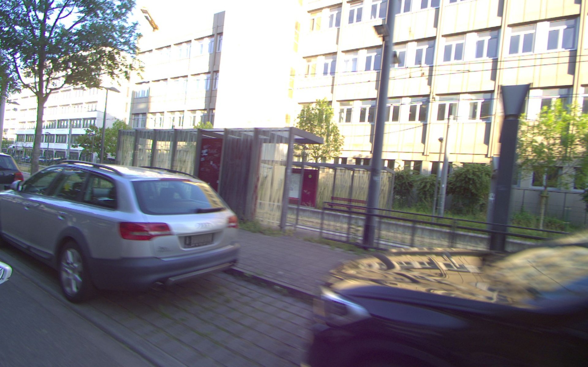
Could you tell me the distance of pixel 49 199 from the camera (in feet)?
12.5

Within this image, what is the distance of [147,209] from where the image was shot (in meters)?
3.12

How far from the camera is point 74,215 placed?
3.31m

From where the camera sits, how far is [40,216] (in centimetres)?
364

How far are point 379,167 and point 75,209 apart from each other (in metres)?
5.55

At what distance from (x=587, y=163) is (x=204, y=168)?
53.2 feet

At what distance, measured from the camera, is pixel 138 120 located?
153 ft

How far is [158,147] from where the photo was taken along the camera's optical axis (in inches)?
428

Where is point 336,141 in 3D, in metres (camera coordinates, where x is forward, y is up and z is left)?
(21.00, 3.38, -2.86)

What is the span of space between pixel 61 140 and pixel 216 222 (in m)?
82.8

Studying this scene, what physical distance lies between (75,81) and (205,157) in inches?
154

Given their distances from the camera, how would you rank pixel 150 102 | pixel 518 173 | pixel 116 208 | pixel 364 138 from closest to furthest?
pixel 116 208 → pixel 518 173 → pixel 364 138 → pixel 150 102

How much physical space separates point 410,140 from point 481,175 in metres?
6.67

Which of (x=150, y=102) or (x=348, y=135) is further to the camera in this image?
(x=150, y=102)

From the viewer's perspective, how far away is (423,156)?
24793 millimetres

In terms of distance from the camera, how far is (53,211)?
355cm

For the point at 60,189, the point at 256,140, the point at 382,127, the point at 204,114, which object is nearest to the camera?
the point at 60,189

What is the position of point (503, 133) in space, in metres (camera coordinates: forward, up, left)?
(5.56, 1.04, -3.83)

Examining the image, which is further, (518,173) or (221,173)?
(221,173)

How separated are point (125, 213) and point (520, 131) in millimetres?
6380

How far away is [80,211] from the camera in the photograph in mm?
3285

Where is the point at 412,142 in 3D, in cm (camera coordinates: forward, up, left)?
(2537, 395, -979)

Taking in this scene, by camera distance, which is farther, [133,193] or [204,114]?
[204,114]
